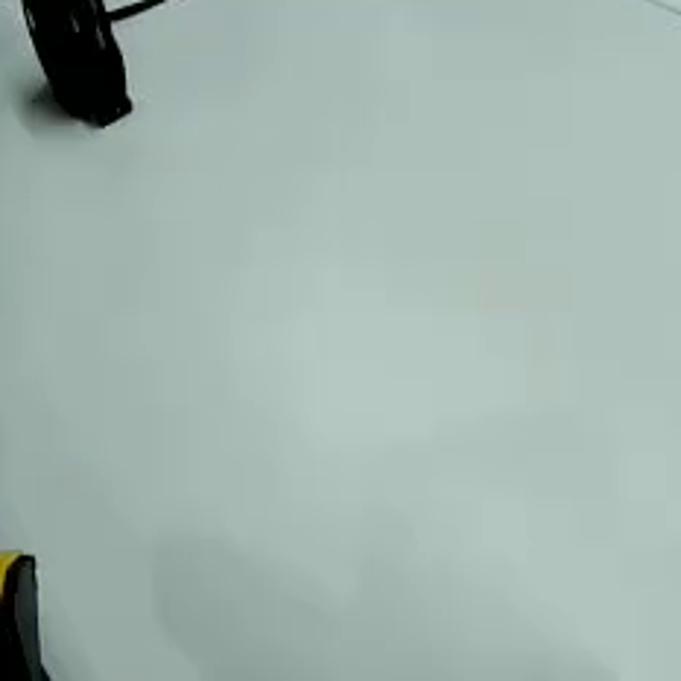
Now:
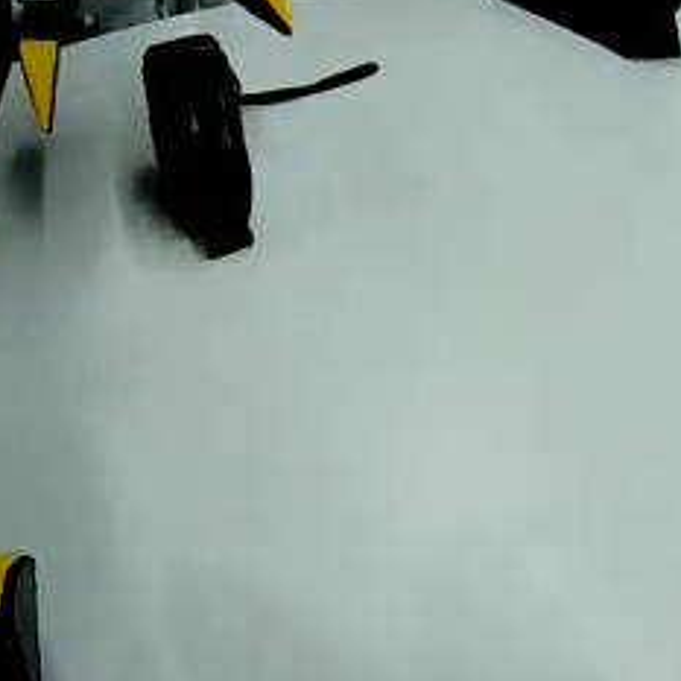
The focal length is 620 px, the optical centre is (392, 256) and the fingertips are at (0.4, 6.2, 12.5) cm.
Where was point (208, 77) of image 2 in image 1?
out of view
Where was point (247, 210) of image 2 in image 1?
[127, 87]
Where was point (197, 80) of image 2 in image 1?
out of view
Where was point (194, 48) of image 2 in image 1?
out of view
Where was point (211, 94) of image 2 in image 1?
[84, 3]
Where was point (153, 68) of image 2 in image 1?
out of view
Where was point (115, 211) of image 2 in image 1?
[14, 118]
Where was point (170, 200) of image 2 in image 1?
[60, 95]
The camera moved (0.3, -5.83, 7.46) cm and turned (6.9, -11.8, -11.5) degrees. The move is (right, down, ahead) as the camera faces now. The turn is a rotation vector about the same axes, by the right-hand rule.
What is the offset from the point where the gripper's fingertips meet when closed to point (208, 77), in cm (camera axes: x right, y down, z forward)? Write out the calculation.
Same point in image 1: out of view, so can't triangulate
Estimated depth ≈ 28.5 cm
Right of the camera ≈ -9.0 cm
Down from the camera ≈ -8.8 cm
From the fingertips = (right, down, depth) - fingertips = (-9.0, -8.8, 28.5) - (0.4, 6.2, 12.5) = (-9.4, -15.0, 16.0) cm
Is that point where the fingertips would close? no
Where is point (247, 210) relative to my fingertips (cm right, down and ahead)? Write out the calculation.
Same point in image 1: (127, 87)
Lens distortion: too large to triangulate
Estimated depth ≈ 29.1 cm
Right of the camera ≈ -7.0 cm
Down from the camera ≈ -2.3 cm
From the fingertips = (right, down, depth) - fingertips = (-7.0, -2.3, 29.1) - (0.4, 6.2, 12.5) = (-7.4, -8.5, 16.6) cm
Is that point where the fingertips would close? no
